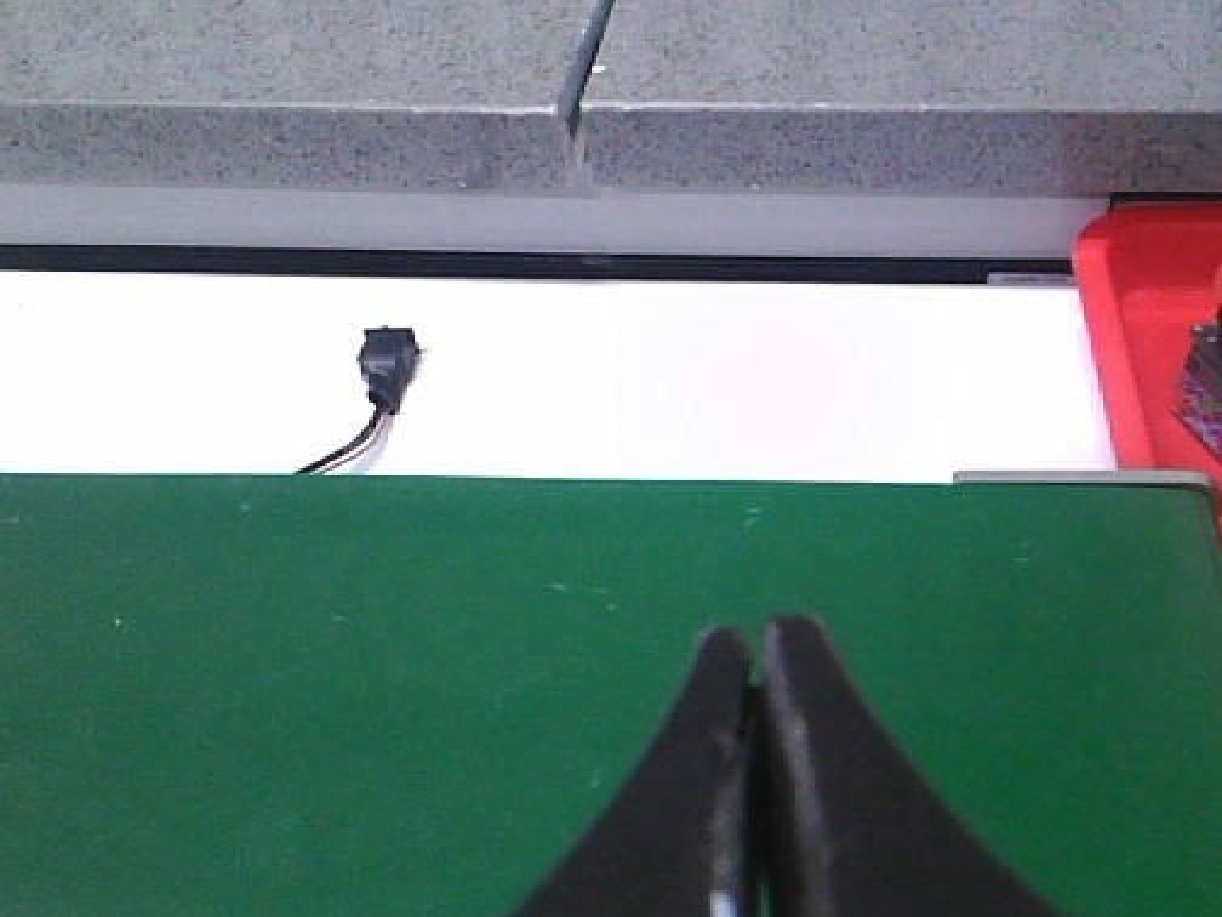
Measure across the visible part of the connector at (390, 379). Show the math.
Physical size ≈ 3.6 cm
Endpoints: (390, 328), (390, 411)
Apparent size = 411 - 328 = 83 px
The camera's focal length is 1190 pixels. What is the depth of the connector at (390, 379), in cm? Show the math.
Distance from the camera = focal length × physical size / apparent size = 1190 × 3.6 / 83 = 51.6 cm
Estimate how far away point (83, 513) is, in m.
0.365
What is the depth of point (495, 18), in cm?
51.7
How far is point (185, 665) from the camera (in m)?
0.328
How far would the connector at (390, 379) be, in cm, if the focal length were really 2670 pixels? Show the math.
Distance from the camera = focal length × physical size / apparent size = 2670 × 3.6 / 83 = 115.8 cm
